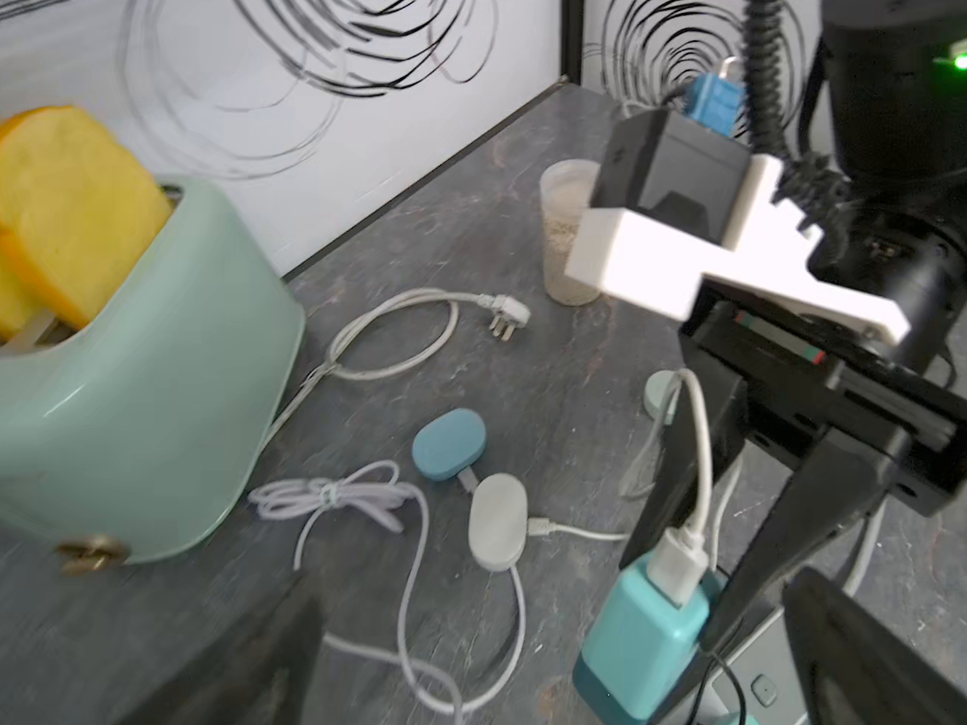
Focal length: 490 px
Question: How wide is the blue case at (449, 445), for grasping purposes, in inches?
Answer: 2.3 in

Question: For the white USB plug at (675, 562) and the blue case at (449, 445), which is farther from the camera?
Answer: The blue case

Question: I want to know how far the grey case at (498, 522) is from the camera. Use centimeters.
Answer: 34.9 cm

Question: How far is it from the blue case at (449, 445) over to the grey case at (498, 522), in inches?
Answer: 2.8 in

